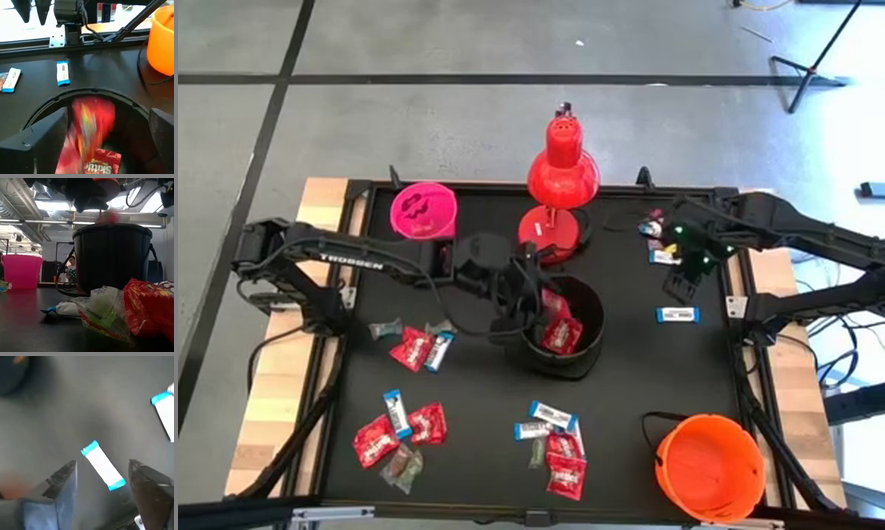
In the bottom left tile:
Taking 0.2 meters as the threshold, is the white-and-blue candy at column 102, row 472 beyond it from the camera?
Yes

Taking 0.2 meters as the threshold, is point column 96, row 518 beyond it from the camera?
Yes

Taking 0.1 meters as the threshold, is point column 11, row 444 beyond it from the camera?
Yes

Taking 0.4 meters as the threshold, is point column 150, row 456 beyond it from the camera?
No

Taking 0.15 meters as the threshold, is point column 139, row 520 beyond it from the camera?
Yes

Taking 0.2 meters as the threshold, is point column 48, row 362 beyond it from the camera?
Yes

